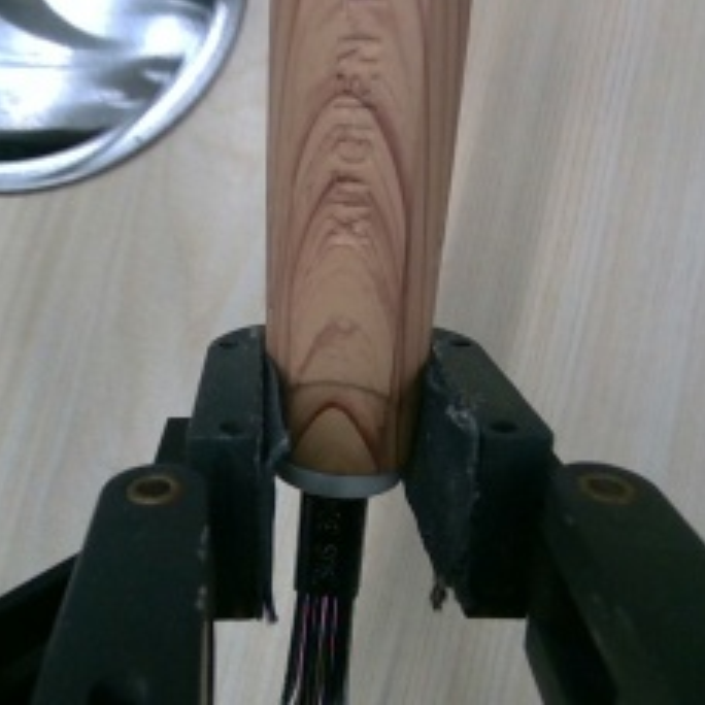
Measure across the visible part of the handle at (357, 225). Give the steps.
Physical size ≈ 2.3 cm
Opposite edges: (268, 220), (444, 230)
Size in pixels = √((444 - 268)² + (230 - 220)²) = 176 px
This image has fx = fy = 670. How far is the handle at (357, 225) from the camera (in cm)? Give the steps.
Depth = focal length × physical size / size in pixels = 670 × 2.3 / 176 = 8.8 cm
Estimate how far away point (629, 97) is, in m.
0.20
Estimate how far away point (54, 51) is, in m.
0.23
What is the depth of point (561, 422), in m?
0.19
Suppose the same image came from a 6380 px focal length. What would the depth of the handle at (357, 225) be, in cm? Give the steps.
Depth = focal length × physical size / size in pixels = 6380 × 2.3 / 176 = 83.4 cm
